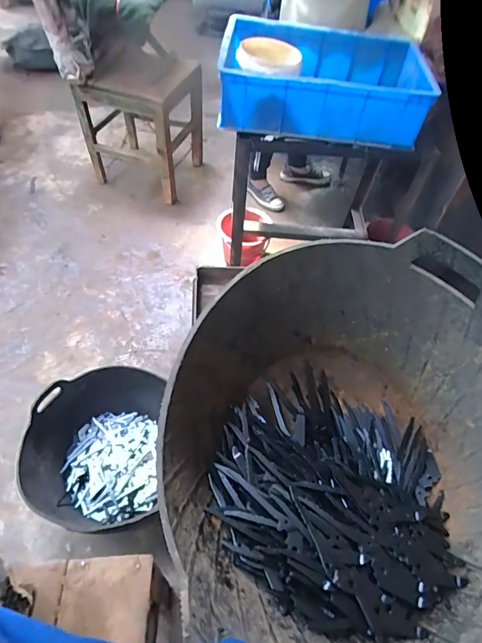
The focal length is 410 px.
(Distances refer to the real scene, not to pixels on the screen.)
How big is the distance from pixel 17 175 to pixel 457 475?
7.643ft

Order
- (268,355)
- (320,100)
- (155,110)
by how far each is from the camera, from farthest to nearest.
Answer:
(155,110) > (320,100) > (268,355)

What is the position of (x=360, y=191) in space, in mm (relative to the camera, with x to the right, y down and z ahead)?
(471, -510, 1607)

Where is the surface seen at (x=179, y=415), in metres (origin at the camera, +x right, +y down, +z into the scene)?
(-0.063, 0.097, 0.419)

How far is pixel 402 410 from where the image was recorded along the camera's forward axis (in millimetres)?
601

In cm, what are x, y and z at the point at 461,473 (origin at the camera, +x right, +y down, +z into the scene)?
(27.8, 19.1, 51.4)

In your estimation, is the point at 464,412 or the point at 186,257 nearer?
the point at 464,412

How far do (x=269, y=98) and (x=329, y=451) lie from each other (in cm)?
83.0

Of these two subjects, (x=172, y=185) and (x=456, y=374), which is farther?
(x=172, y=185)

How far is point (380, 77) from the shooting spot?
1.172 metres

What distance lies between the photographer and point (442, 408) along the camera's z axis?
0.549 m

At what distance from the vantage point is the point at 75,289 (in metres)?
1.593

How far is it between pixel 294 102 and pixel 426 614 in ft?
3.305

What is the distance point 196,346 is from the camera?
0.438 m

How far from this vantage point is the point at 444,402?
0.544m

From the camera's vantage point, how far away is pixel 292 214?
6.666 feet

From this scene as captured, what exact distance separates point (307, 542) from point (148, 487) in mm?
761

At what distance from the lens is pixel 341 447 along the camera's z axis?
0.538 m

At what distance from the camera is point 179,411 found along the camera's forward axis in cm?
42.0

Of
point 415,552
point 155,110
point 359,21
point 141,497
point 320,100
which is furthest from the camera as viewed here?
point 155,110

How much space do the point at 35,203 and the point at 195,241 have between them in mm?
849

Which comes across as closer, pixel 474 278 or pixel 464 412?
pixel 474 278

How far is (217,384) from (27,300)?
4.397ft
